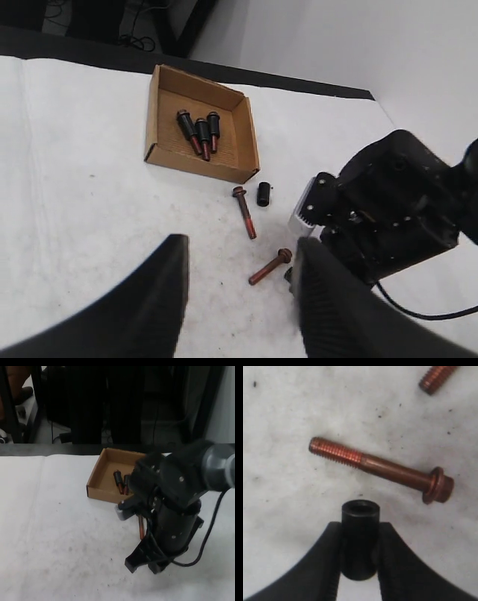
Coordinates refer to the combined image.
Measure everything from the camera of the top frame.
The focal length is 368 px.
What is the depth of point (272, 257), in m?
0.485
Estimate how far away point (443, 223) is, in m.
0.297
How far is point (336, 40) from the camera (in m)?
1.030
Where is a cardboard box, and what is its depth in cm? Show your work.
Pixel: (153, 112)
Edge pixels: (147, 112), (255, 137)
Span in pixels = sqrt((255 - 147)^2 + (137 - 112)^2) = 111 px
Actual span ≈ 16.0 cm
Distance from the camera = focal length * actual span / span in pixels = 368 * 16.0 / 111 = 53.0 cm
